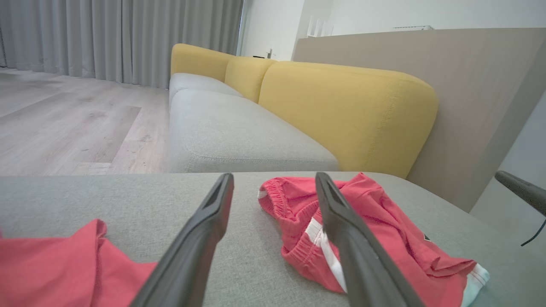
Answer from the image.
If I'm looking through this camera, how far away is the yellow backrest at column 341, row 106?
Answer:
The yellow backrest at column 341, row 106 sits about 83.5 cm away.
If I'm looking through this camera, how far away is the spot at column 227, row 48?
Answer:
The spot at column 227, row 48 sits about 316.1 cm away.
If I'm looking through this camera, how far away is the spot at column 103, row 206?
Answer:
The spot at column 103, row 206 sits about 24.5 cm away.
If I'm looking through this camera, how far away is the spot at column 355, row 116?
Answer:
The spot at column 355, row 116 sits about 77.1 cm away.
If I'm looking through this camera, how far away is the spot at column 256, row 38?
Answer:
The spot at column 256, row 38 sits about 251.2 cm away.
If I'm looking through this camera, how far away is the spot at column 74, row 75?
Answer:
The spot at column 74, row 75 sits about 252.3 cm away.
